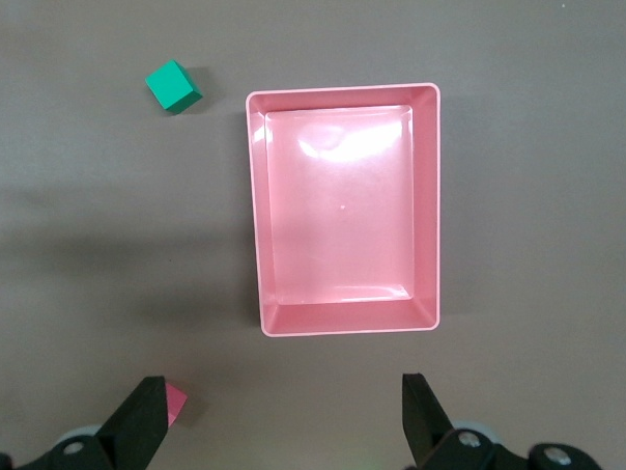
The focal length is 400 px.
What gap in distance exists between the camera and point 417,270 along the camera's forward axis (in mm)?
621

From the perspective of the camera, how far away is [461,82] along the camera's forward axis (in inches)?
23.06

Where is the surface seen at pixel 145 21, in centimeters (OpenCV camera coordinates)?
(-24.4, -31.1, 57.7)

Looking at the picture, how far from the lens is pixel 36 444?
693 mm

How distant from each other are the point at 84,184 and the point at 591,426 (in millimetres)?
920

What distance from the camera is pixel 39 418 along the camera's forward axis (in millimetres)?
685

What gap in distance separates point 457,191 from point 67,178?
0.601 m

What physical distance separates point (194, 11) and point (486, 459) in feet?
2.117

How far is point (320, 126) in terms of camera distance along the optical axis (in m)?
0.598

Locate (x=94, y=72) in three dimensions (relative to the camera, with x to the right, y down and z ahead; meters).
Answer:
(-0.325, -0.242, 0.589)

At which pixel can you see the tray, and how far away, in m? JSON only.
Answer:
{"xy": [256, 222], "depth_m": 0.531}

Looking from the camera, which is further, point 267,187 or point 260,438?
point 260,438

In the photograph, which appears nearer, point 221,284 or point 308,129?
point 308,129

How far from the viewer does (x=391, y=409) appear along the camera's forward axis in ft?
2.211

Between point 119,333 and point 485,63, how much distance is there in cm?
70.8

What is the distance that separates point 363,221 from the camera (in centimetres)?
62.2

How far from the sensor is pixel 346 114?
594mm
